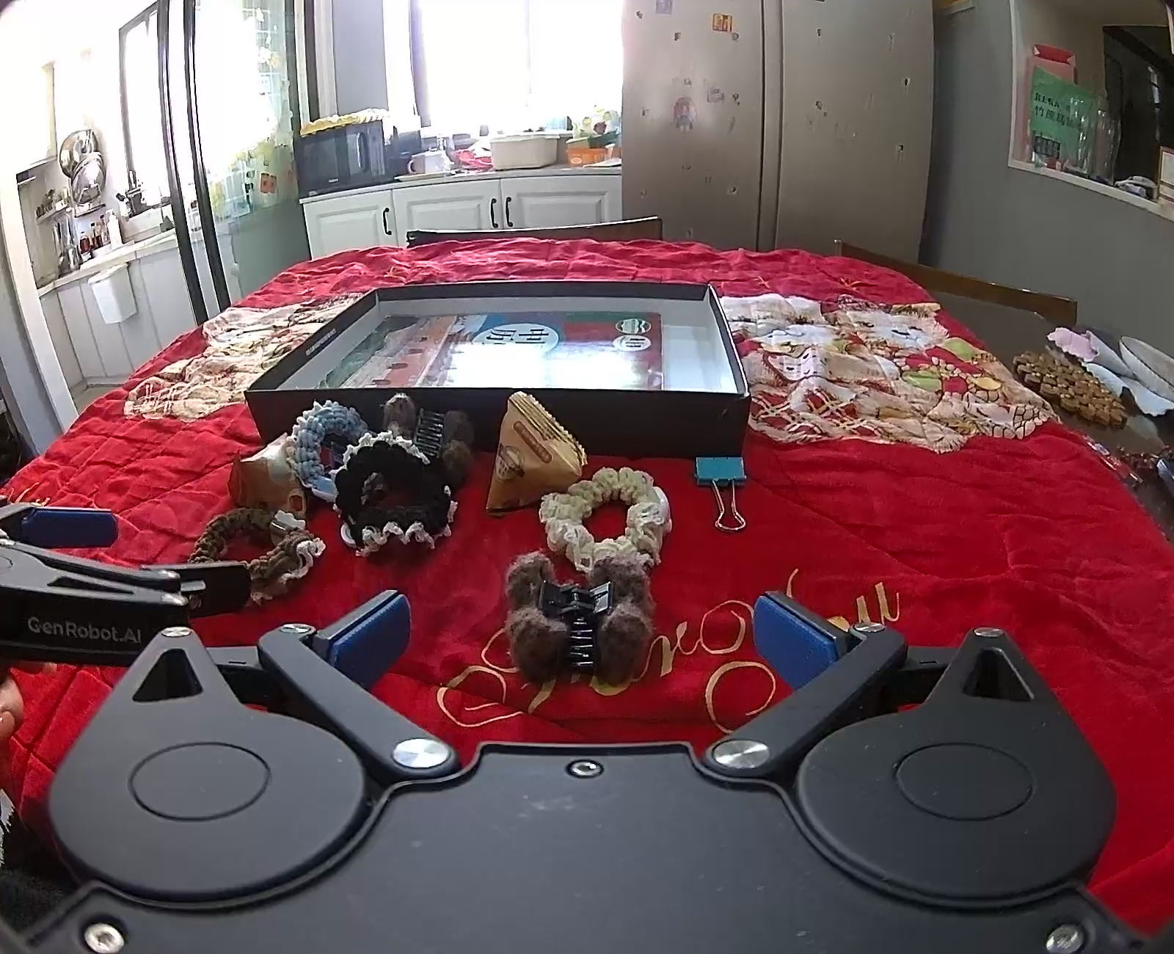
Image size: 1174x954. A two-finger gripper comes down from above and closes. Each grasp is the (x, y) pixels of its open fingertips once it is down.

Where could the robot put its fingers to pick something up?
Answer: [[484, 637], [678, 622]]

